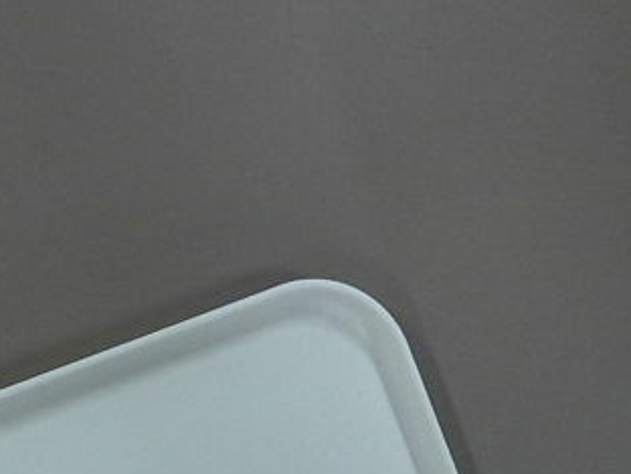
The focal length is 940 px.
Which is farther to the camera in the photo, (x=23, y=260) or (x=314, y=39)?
(x=314, y=39)

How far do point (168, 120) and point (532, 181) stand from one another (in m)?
0.14

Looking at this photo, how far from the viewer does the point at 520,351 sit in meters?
0.35

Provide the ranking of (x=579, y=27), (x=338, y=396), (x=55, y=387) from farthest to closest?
(x=579, y=27) > (x=338, y=396) > (x=55, y=387)

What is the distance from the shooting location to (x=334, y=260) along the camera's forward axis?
33.5cm

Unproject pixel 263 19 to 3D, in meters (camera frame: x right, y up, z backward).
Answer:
(-0.019, 0.077, -0.344)

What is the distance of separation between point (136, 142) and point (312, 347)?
0.304ft

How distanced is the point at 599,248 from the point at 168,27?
17.9 centimetres

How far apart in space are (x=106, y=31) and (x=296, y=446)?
157 mm

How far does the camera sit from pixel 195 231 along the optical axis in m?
0.32

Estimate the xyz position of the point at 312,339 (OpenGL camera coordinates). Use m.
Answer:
(-0.001, -0.036, -0.327)

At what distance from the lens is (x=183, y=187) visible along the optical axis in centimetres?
32.6

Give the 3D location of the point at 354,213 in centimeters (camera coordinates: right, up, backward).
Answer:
(1.4, 0.8, -34.0)

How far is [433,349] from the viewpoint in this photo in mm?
339

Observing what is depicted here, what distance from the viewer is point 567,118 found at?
36.8 centimetres

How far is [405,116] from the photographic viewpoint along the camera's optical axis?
351 millimetres

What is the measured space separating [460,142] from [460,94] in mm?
18

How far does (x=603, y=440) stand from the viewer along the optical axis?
35.0 centimetres

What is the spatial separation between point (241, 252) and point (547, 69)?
0.456 feet

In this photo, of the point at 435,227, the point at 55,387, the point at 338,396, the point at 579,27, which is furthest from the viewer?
the point at 579,27

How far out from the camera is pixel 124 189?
0.32m

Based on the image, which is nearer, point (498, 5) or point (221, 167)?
point (221, 167)

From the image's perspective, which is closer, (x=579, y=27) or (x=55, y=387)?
(x=55, y=387)
